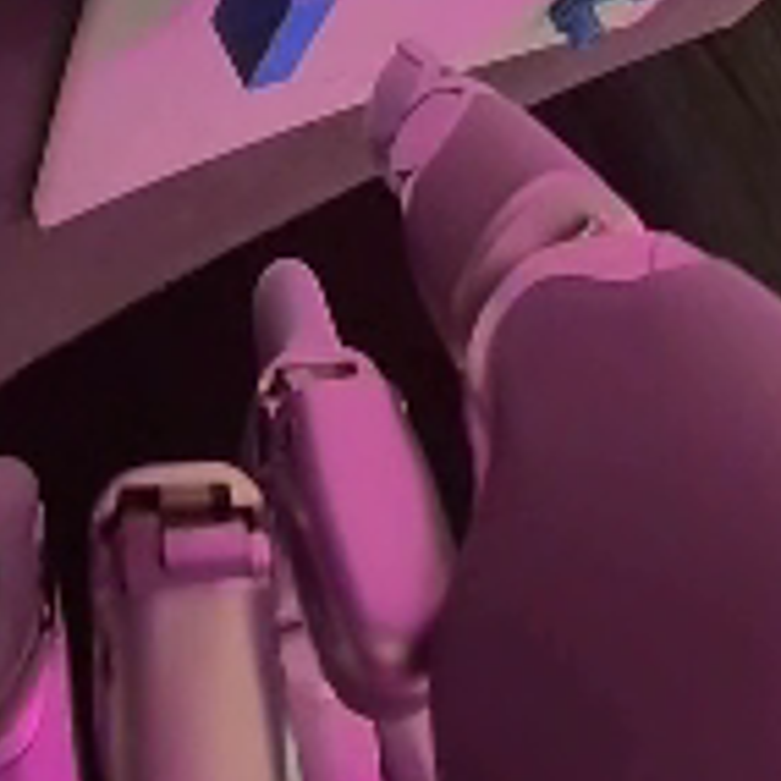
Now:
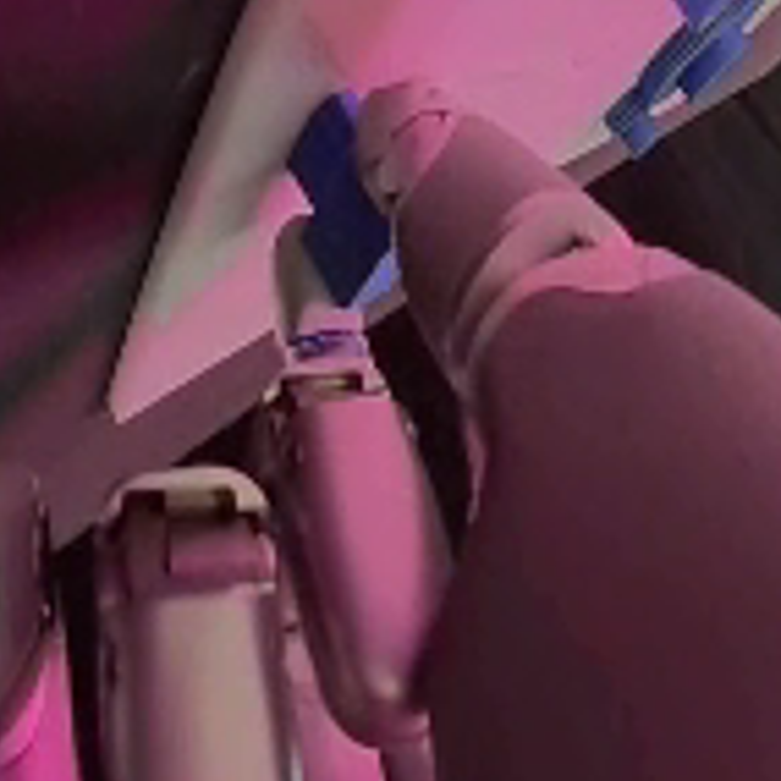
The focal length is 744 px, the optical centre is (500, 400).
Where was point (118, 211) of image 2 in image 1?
[32, 5]
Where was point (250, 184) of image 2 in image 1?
out of view
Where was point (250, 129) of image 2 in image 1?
out of view
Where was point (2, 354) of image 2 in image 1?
out of view
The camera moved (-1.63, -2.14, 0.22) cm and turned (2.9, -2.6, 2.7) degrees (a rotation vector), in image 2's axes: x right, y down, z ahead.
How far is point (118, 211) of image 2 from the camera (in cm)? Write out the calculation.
Match in image 1: (32, 5)
Lens distortion: too large to triangulate
Estimated depth ~ 11.5 cm
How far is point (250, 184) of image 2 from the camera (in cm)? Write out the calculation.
Match in image 1: out of view, so can't triangulate
Estimated depth ~ 13.0 cm
